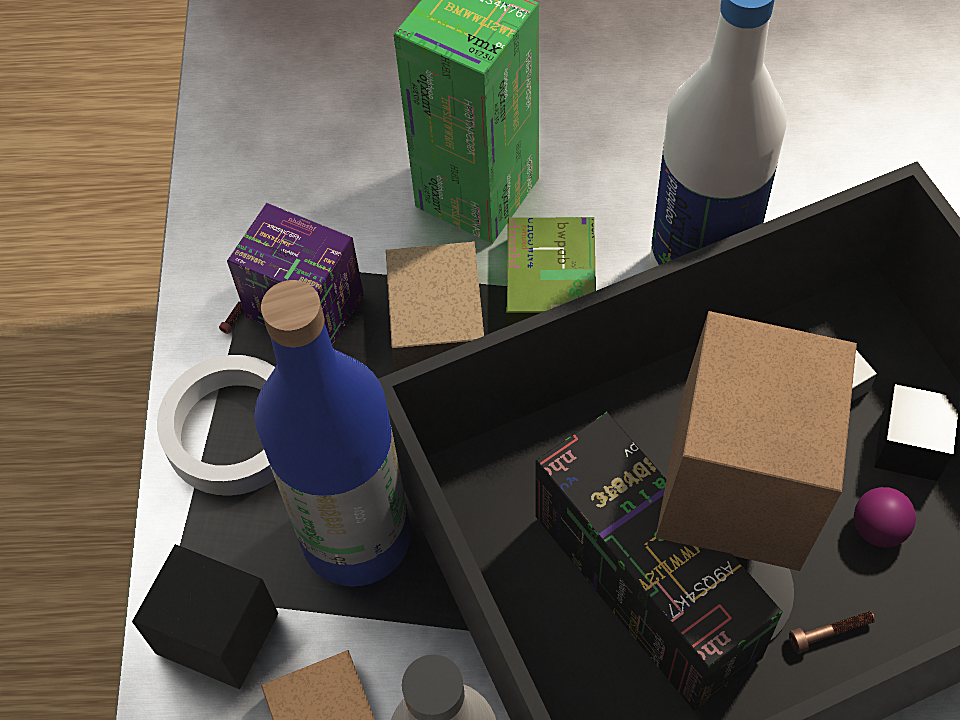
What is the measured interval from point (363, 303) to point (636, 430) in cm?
22.8

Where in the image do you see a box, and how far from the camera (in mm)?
(759,441), 806 mm

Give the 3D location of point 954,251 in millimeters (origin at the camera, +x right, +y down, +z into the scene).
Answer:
(317, -73, 966)

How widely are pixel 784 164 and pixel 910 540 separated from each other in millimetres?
323

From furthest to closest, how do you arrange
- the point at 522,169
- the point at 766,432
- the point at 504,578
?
1. the point at 522,169
2. the point at 504,578
3. the point at 766,432

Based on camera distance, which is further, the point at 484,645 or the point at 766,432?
the point at 484,645

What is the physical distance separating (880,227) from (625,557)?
1.071 feet

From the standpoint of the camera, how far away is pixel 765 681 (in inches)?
36.61

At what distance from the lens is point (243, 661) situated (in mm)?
929

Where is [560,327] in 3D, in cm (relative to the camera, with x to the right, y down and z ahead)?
(5.3, -2.1, 94.3)

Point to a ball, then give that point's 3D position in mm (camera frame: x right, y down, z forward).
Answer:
(884, 517), at (264, 103, 942)

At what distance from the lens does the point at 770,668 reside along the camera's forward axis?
0.934 meters

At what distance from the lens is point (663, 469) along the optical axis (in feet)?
3.300

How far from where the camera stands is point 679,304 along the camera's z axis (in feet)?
3.245

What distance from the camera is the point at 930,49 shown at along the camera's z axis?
3.893 feet

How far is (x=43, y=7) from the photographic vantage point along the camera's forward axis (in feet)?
6.805

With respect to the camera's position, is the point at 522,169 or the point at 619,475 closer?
the point at 619,475

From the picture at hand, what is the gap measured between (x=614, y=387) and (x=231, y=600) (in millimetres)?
315

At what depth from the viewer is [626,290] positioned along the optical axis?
0.941 m
